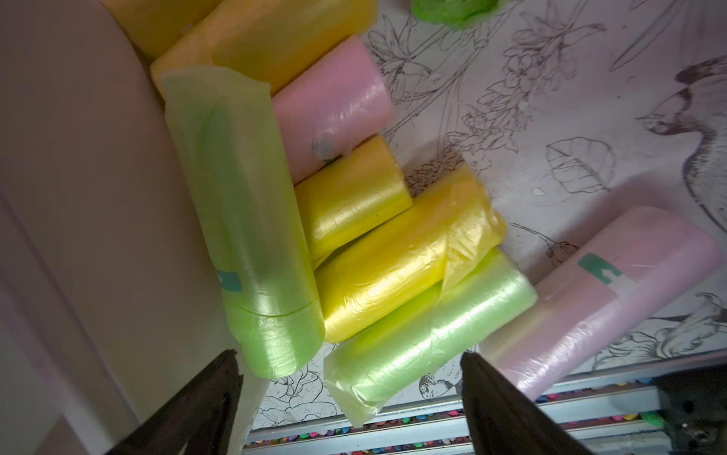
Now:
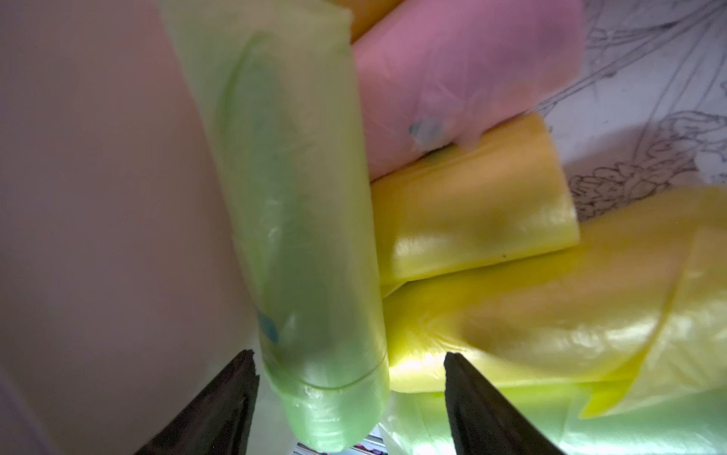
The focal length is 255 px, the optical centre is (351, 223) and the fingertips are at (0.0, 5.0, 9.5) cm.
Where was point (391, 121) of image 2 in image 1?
[301, 143]
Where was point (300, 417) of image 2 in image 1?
[262, 348]
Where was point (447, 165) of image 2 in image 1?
[337, 168]
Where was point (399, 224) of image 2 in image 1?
[315, 208]
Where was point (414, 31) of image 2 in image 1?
[307, 94]
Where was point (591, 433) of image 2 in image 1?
[443, 318]
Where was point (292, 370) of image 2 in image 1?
[251, 308]
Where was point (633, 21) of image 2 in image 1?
[419, 88]
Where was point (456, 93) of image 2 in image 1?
[335, 126]
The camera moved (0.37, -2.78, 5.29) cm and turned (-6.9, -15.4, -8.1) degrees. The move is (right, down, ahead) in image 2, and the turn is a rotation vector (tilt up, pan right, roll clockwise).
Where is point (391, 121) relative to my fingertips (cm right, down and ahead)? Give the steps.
Match in image 1: (301, 143)
Lens distortion: small, but non-square pixels can throw off triangulation
Depth by eye: about 8.9 cm
Right of the camera: about 1.4 cm
Down from the camera: about -3.4 cm
Offset = (right, down, depth) - fingertips = (1.4, -3.4, 8.9) - (0.0, 5.0, 9.5) = (1.4, -8.4, -0.6) cm
Would closing now pinch that exact spot? no
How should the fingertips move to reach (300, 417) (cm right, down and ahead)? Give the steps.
Match in image 1: (262, 348)
Lens distortion: small
Corrected for the turn = (262, 348) rotated by (6.9, 15.4, 8.1) degrees = (323, 298)
Parallax in y = 298 - 417 = -119 px
Pixels from centre = 298 - 223 = 75 px
Depth = (focal length * move down - pixels from centre * move ahead) / parallax = (255 * (-2.78) - 75 * 5.29) / (-119) = (-708.9 - 396.75) / (-119) = -1105.65 / (-119) = 9.3 cm
Right of the camera: about -1.9 cm
Down from the camera: about 6.7 cm
Offset = (right, down, depth) - fingertips = (-1.9, 6.7, 9.3) - (0.0, 5.0, 9.5) = (-1.9, 1.7, -0.2) cm
Would closing now pinch that exact spot? maybe
